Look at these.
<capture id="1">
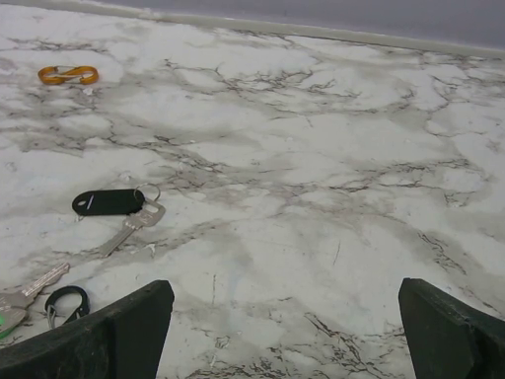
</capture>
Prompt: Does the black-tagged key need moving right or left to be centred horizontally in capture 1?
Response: right

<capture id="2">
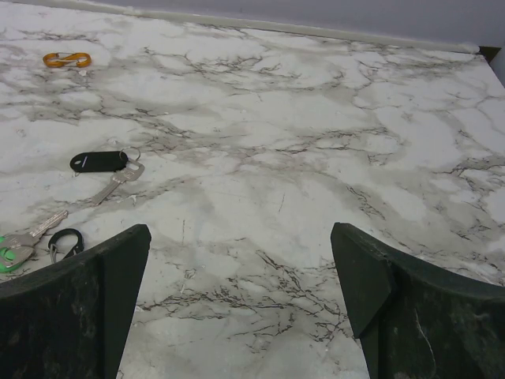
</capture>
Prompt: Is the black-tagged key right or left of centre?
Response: left

